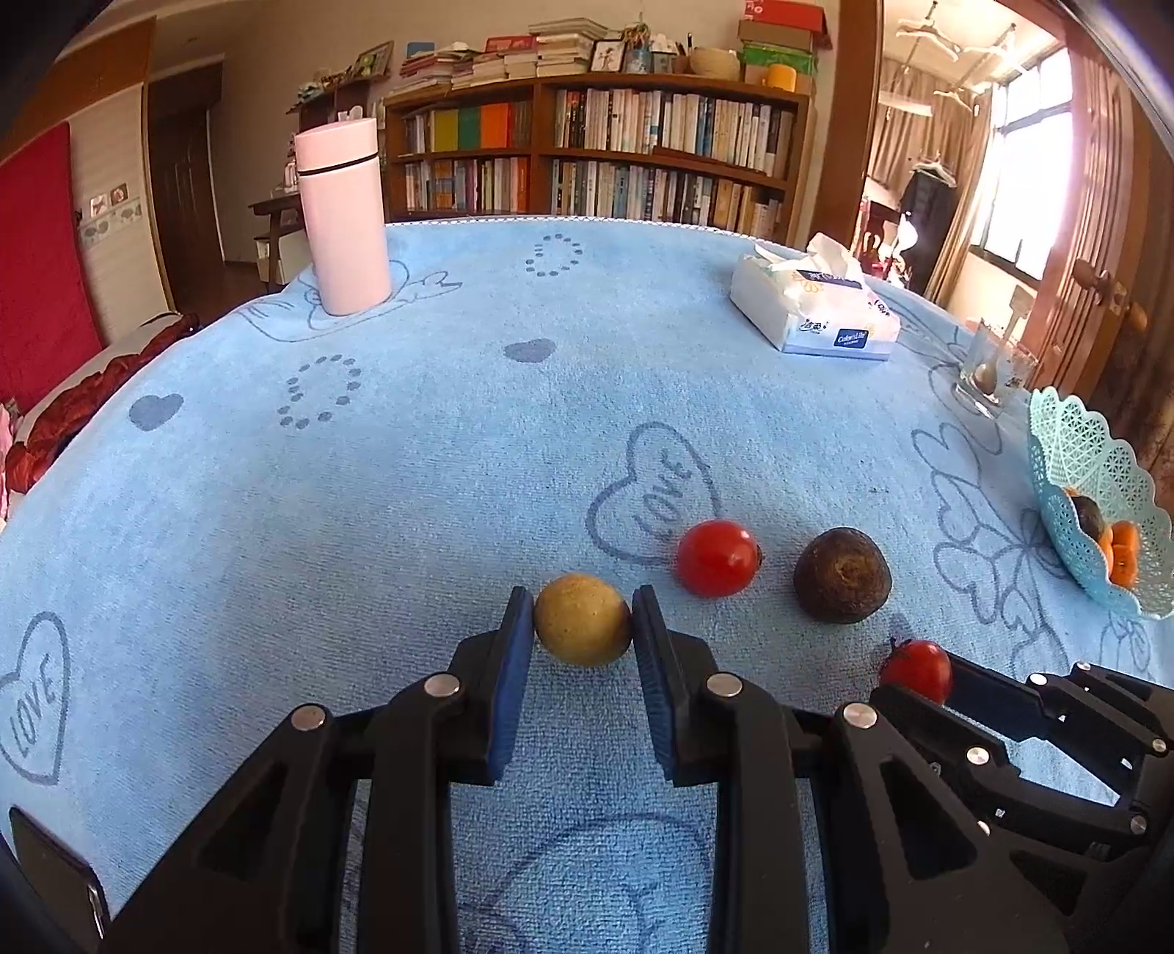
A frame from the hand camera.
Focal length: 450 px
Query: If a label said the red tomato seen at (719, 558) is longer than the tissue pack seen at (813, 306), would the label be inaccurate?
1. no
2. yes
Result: 2
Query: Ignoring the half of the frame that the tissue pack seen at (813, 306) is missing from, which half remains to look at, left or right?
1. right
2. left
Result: 1
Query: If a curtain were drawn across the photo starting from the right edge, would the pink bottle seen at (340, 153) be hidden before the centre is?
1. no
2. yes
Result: 1
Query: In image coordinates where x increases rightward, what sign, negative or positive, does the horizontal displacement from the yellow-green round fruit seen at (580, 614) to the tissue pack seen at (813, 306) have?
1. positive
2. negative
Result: 1
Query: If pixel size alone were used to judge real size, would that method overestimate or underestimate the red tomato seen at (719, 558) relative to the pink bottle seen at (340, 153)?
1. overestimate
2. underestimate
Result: 1
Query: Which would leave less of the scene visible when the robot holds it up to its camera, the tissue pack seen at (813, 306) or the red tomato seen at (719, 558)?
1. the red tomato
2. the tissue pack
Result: 2
